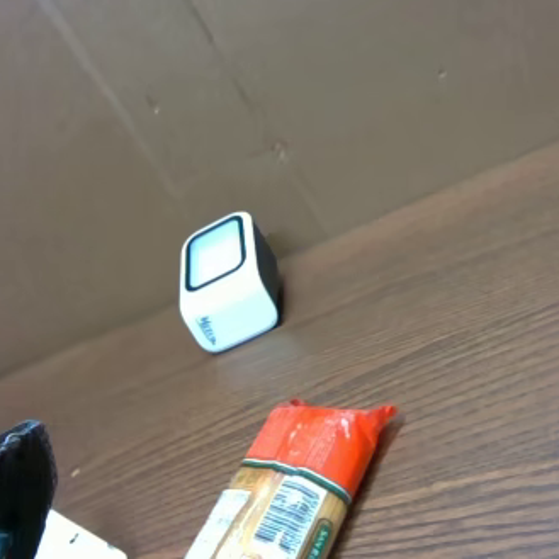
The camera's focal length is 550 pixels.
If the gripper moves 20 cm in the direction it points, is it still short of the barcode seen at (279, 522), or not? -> no
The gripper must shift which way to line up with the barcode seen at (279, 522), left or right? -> left
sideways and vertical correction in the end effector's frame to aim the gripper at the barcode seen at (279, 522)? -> 2.2 cm to the left; 17.9 cm down
